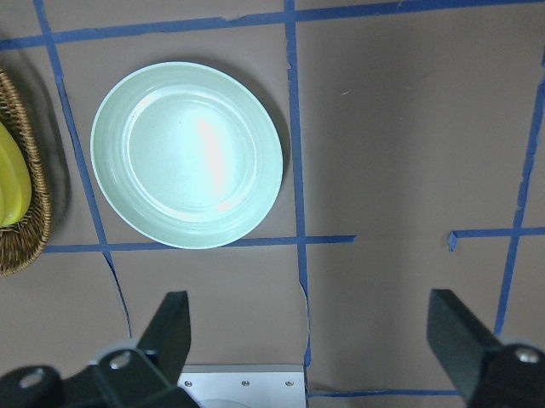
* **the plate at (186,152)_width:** 19.6 centimetres.
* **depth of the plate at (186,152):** 41.8 centimetres.
